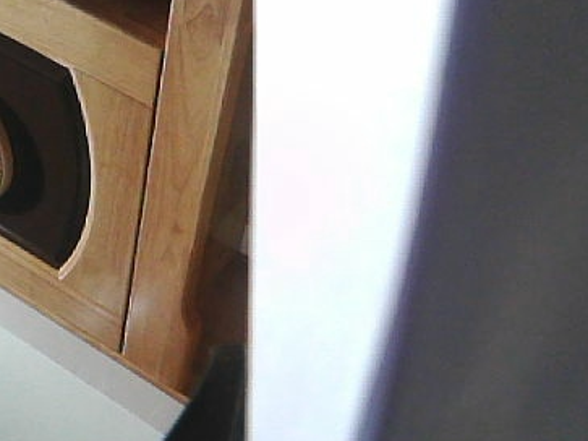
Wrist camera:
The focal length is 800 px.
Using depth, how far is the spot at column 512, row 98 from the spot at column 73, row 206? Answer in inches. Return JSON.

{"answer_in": 21.3}

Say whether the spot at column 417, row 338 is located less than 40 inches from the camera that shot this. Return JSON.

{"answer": true}

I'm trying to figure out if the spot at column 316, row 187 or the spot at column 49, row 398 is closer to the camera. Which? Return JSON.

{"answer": "spot at column 316, row 187"}

